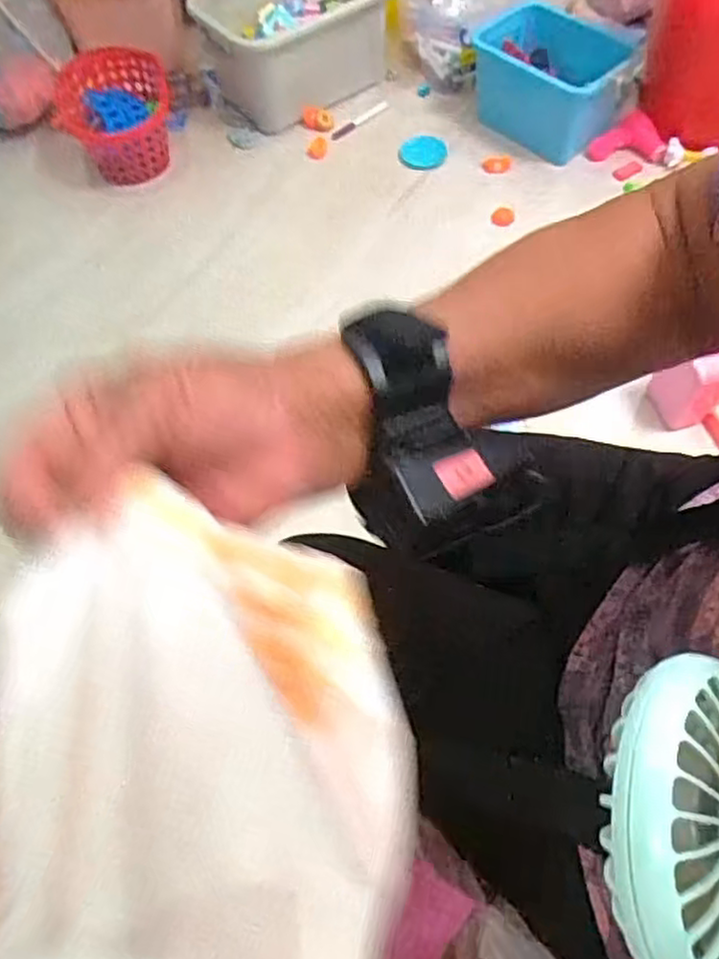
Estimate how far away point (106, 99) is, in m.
1.32
